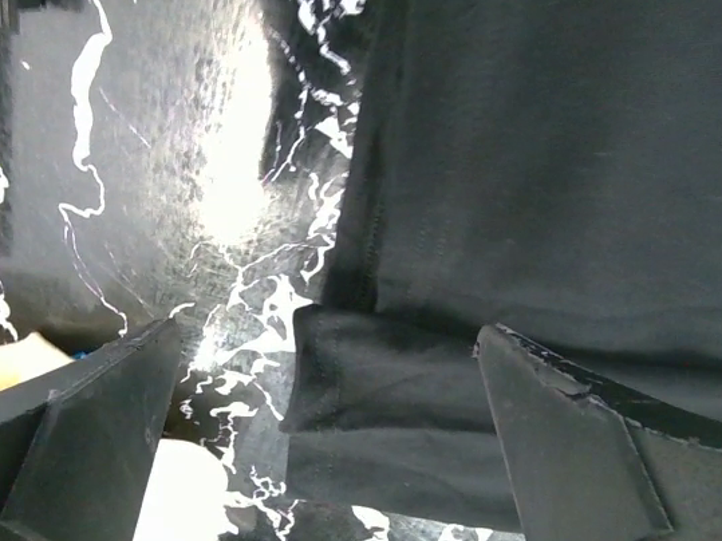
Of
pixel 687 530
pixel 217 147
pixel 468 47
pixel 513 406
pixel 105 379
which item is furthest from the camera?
pixel 217 147

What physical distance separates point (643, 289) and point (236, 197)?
15.0 centimetres

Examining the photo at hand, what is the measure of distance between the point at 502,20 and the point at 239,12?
0.247ft

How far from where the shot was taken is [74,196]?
18.8 cm

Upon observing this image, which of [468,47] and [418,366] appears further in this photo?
[418,366]

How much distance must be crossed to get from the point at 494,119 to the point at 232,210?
94mm

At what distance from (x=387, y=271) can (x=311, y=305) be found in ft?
0.109

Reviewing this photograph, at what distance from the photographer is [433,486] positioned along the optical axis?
0.835ft

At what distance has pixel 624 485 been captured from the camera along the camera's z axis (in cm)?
7.6

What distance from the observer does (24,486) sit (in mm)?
72

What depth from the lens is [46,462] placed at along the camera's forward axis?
0.076 m

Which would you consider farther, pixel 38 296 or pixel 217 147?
pixel 38 296

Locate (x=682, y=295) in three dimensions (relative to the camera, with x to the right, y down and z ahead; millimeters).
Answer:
(115, 9, 191)

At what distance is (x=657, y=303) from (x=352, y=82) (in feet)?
0.443

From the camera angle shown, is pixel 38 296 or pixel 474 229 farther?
pixel 38 296

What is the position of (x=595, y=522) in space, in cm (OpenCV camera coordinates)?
(3.7, 4.0, 8.5)

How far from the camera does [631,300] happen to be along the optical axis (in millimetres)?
194

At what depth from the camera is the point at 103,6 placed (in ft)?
0.493

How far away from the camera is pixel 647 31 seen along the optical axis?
0.145 metres

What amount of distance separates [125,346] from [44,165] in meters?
0.110

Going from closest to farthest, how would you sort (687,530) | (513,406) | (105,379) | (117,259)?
(687,530), (105,379), (513,406), (117,259)

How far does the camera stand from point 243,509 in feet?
0.971

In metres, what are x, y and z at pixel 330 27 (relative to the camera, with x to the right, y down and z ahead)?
(-0.009, -0.071, 0.150)
